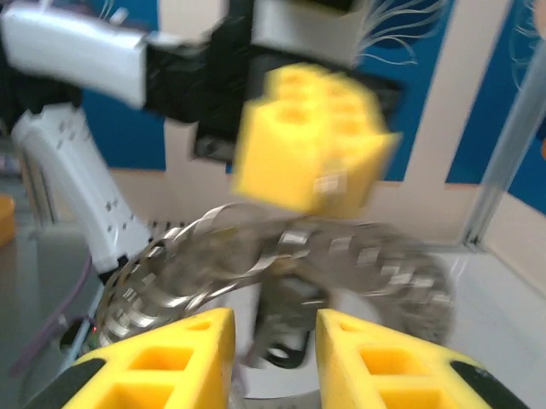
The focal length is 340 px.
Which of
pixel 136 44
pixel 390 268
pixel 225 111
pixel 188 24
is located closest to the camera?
pixel 390 268

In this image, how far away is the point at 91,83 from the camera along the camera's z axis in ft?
0.988

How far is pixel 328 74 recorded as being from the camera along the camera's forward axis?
0.139 metres

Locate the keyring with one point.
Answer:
[281, 256]

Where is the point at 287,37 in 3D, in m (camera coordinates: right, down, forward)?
(0.008, -0.079, 0.158)

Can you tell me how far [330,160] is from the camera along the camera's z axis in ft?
0.319

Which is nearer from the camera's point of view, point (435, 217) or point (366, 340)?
point (366, 340)

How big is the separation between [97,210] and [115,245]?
4.7cm

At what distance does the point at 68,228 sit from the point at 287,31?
706 mm

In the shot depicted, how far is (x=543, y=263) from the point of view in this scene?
703 mm

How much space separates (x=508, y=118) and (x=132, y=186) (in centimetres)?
83.7

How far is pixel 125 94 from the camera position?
27.9 centimetres

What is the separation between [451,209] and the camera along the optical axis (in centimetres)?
84.7

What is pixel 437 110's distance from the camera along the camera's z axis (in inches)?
28.05

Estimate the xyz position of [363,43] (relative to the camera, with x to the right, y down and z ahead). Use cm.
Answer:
(17.5, -30.6, 62.9)

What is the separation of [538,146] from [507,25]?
26.2 centimetres

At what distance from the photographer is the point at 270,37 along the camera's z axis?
160 mm

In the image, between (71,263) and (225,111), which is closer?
(225,111)
